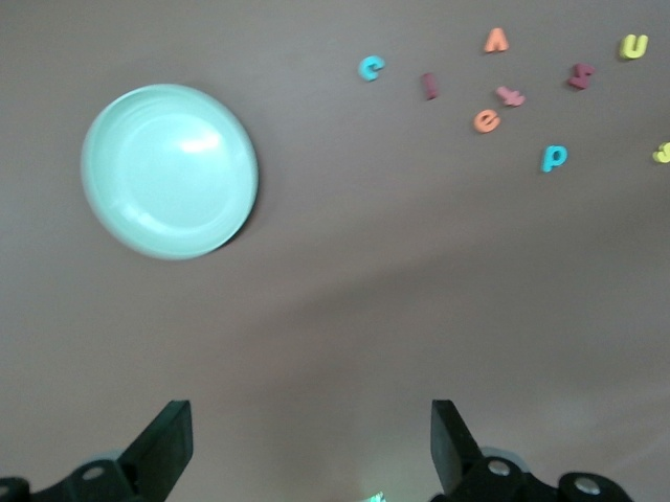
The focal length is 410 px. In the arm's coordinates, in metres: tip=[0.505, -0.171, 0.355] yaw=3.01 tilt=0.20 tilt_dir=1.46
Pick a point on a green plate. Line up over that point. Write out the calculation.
Green plate: pixel (169, 170)
Where the gripper would land: (328, 222)
Offset right in the image ~ -0.190 m
Offset up in the image ~ 0.071 m
Image right, in the arm's axes = (cos(yaw), sin(yaw)) = (cos(3.01), sin(3.01)) = (-0.991, 0.131)
Image up, in the arm's axes = (-sin(yaw), cos(yaw)) = (-0.131, -0.991)
Move = offset right * image right + offset up * image up = -0.190 * (-0.991, 0.131) + 0.071 * (-0.131, -0.991) = (0.179, -0.095) m
Target = tip + move = (0.505, -0.171) + (0.179, -0.095) = (0.684, -0.266) m
Length of the move = sqrt(0.179**2 + (-0.095)**2) = 0.203 m
Lined up already (within 0.02 m)? 0.203 >= 0.02, so no
